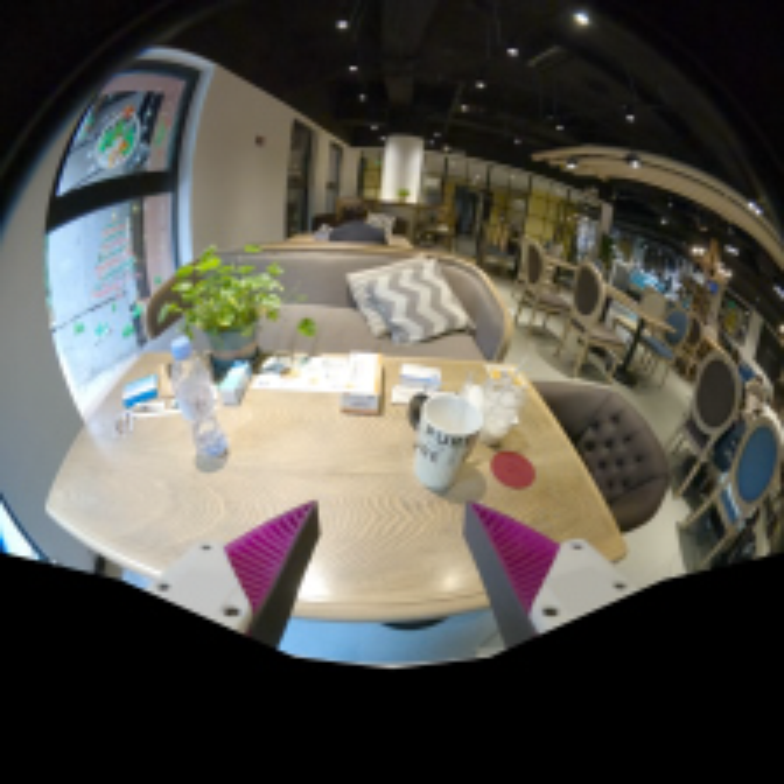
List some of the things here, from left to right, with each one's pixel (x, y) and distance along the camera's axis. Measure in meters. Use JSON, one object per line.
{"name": "tissue box", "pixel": [141, 390], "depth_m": 0.532}
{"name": "clear plastic bottle", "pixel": [194, 386], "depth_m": 0.381}
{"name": "green potted plant", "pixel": [225, 302], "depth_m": 0.562}
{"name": "tissue box", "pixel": [232, 386], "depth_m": 0.572}
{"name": "gray sofa", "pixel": [313, 274], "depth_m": 1.518}
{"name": "tissue box", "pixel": [365, 369], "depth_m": 0.651}
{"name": "gray zigzag pillow", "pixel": [418, 302], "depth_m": 1.370}
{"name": "white mug", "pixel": [449, 425], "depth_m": 0.479}
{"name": "clear glass cup", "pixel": [502, 397], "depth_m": 0.565}
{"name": "red round coaster", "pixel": [512, 470], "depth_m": 0.520}
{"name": "wooden chair", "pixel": [540, 295], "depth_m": 2.760}
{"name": "wooden chair", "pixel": [589, 302], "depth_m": 2.027}
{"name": "green potted plant", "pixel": [607, 250], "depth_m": 4.646}
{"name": "gray tufted armchair", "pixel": [617, 446], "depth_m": 0.797}

